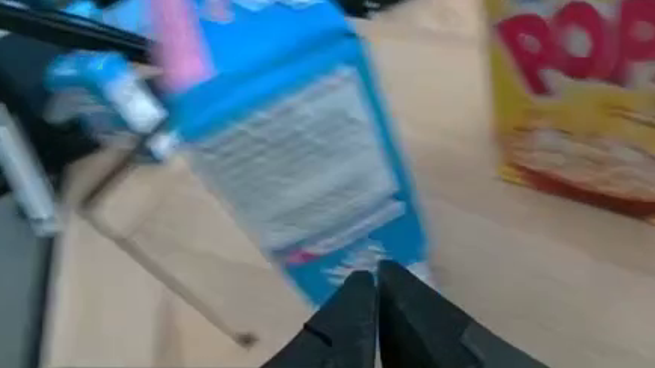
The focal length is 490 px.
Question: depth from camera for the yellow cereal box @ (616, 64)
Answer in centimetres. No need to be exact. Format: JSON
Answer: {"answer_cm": 14}

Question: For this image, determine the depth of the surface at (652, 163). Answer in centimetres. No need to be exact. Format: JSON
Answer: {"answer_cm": 16}

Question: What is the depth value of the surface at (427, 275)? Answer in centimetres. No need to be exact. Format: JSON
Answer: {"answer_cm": 19}

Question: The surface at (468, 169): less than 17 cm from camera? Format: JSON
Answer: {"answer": false}

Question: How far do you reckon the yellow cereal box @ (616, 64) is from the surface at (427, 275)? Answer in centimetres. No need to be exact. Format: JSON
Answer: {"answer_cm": 10}

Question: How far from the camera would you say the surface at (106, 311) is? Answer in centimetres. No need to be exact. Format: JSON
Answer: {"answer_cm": 44}

